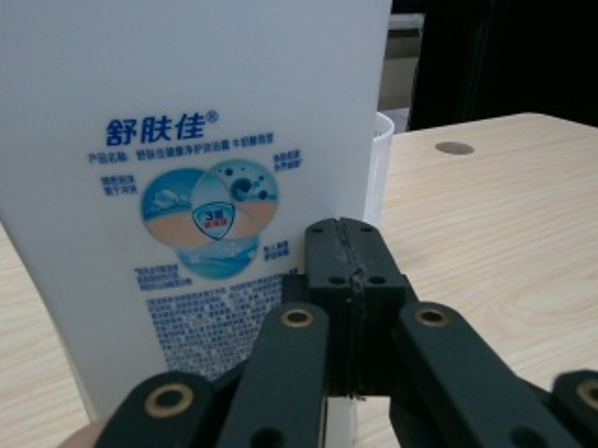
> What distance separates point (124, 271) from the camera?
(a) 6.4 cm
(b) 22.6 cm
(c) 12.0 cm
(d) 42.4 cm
c
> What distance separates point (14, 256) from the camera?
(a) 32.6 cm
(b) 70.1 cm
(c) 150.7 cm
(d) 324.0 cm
a
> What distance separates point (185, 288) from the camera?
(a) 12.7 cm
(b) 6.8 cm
a
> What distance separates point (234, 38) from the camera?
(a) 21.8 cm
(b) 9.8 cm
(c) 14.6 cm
b
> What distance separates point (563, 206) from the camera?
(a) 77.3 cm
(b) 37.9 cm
b
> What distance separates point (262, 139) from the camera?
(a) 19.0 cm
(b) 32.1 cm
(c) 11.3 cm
c
